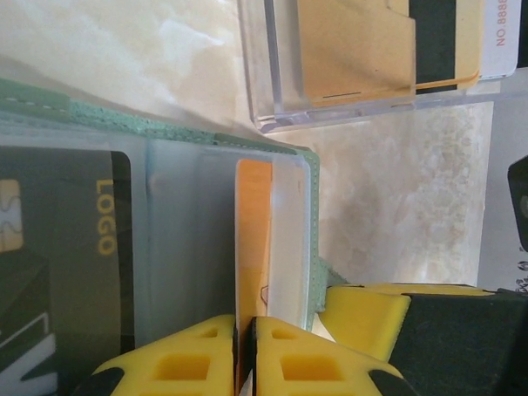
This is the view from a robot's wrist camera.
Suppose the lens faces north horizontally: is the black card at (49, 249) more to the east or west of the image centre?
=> west
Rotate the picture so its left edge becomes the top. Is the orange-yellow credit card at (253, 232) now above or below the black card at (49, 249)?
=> below
